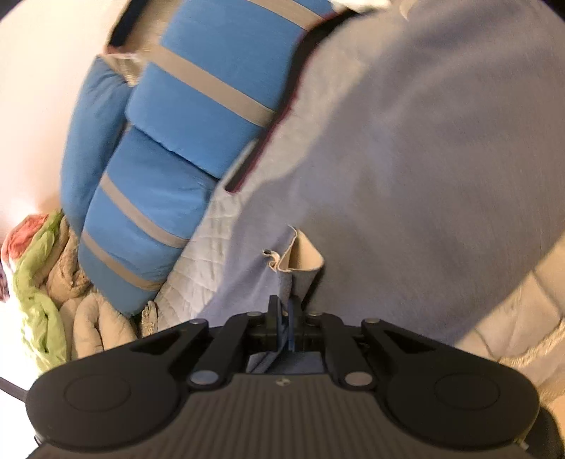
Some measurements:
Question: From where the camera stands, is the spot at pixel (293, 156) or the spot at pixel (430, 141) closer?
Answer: The spot at pixel (430, 141)

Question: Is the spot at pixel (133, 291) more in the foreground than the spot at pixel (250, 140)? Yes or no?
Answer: No

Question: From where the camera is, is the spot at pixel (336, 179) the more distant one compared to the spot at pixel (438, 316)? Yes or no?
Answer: Yes

